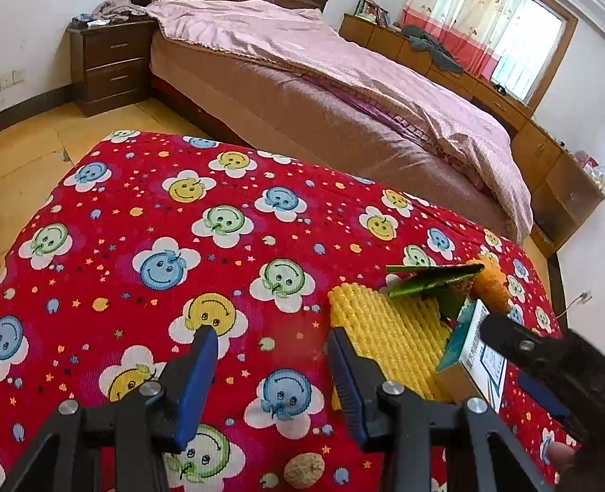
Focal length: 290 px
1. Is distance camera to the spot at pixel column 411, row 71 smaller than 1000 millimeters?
no
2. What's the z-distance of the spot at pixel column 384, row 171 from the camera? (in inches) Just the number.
32.9
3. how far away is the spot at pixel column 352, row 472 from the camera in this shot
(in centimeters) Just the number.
11.1
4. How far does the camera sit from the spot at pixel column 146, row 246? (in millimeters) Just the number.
162
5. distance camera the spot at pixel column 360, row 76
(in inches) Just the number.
34.3
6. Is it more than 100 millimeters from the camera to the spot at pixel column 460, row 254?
yes
